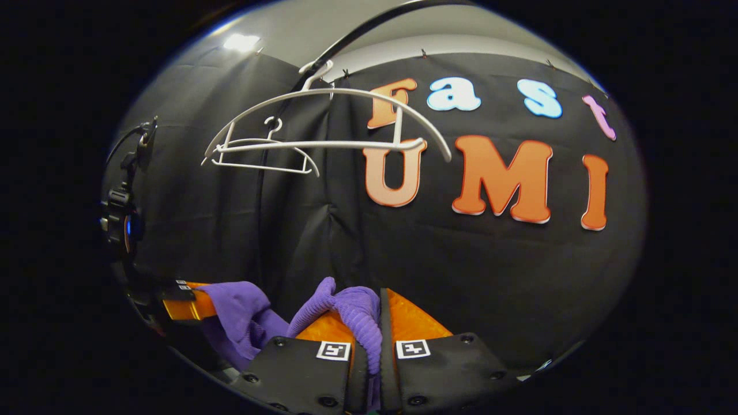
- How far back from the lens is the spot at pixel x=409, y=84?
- 74.5 centimetres
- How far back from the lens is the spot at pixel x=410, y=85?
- 74.3 centimetres
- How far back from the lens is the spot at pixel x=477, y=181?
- 58.8 centimetres
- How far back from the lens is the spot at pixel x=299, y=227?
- 95.4 centimetres
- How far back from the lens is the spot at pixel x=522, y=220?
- 48.1 centimetres
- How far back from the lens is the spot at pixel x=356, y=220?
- 100.4 centimetres
